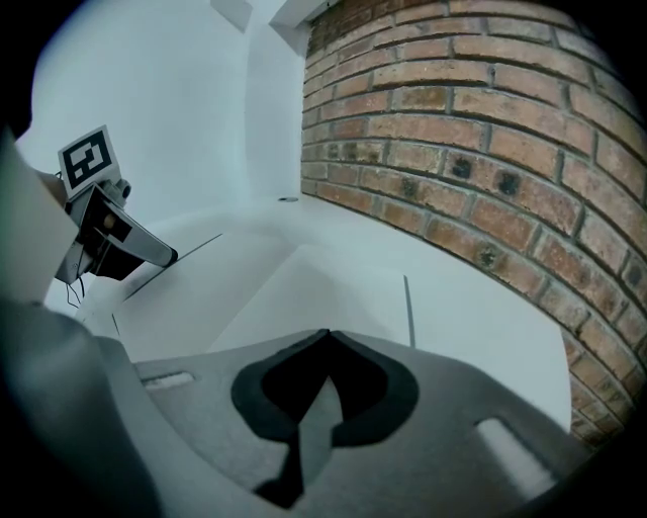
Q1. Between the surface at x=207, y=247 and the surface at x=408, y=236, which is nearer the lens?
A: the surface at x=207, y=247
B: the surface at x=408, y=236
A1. A

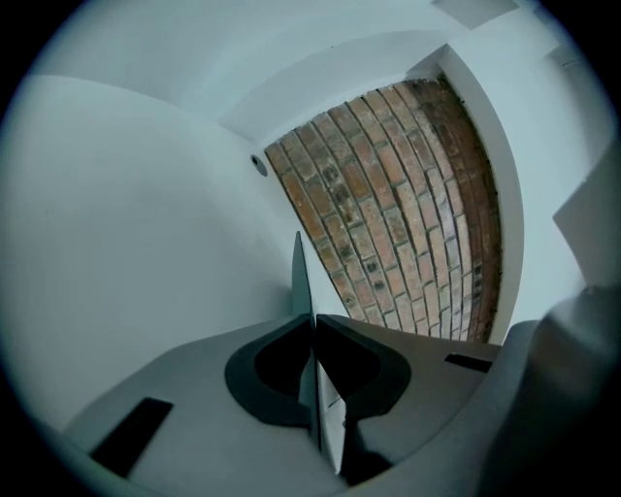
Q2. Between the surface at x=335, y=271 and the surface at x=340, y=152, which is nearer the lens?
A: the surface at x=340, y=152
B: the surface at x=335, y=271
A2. A

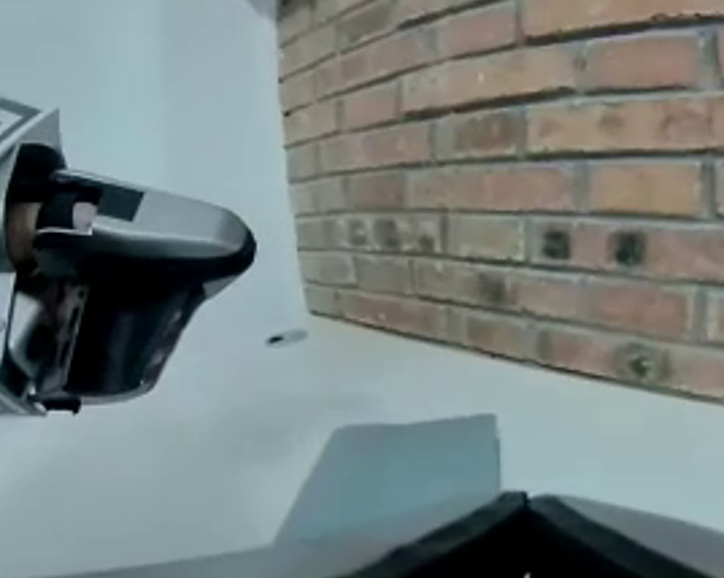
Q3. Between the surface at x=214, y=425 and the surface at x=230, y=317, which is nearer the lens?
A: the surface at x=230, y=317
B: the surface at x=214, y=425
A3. B

